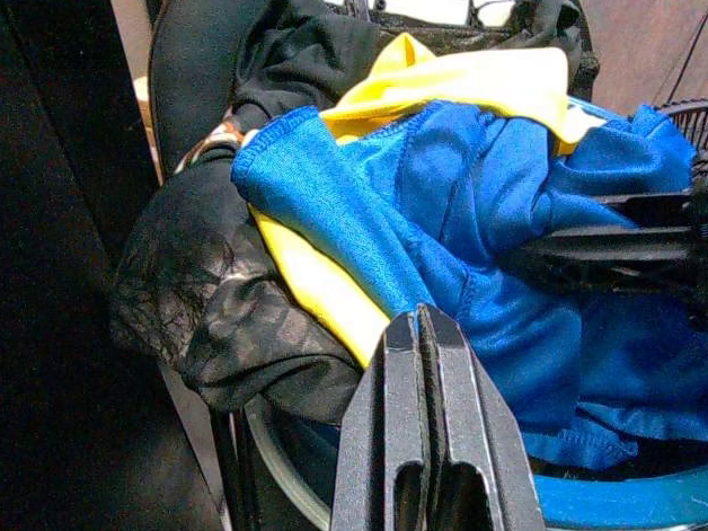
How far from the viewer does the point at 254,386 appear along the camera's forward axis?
14.6 cm

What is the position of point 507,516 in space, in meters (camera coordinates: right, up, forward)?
(0.021, -0.034, 0.061)

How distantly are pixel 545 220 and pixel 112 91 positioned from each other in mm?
253

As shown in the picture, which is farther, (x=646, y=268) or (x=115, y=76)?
(x=115, y=76)

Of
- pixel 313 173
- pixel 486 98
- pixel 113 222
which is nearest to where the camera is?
pixel 313 173

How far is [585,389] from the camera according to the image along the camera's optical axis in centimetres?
19.7

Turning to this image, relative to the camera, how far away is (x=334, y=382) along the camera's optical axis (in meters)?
0.145

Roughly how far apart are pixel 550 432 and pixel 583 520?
63 millimetres

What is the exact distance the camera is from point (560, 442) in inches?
7.92

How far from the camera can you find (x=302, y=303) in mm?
150

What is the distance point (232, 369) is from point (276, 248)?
0.043 metres

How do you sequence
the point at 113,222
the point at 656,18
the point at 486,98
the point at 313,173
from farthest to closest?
the point at 656,18 > the point at 113,222 > the point at 486,98 > the point at 313,173

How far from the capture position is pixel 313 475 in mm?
243

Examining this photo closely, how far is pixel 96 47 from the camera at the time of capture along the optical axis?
250mm

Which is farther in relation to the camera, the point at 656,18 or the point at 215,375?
the point at 656,18

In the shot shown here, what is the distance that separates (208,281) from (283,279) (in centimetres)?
3.0

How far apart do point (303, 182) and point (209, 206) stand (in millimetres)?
41

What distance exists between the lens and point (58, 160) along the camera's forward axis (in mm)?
210

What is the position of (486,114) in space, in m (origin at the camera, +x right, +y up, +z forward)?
(0.060, 0.069, 0.205)

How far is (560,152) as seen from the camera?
0.681 feet

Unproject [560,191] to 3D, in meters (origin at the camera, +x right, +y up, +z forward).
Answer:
(0.086, 0.031, 0.187)

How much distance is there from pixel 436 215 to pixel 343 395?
0.084 m
